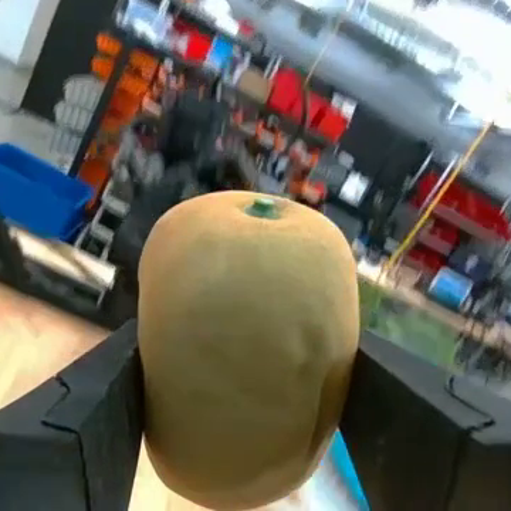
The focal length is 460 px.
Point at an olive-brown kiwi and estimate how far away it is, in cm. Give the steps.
Position in the image: (247, 345)
Edges: (139, 350), (356, 350)
Apparent span = 356 - 139 = 217 px
Physical span ≈ 4.0 cm
Depth = focal length × physical span / apparent span = 460 × 4.0 / 217 = 8.5 cm
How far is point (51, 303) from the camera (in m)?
0.604
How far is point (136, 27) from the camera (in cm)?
242.0
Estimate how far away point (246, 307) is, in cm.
7.7
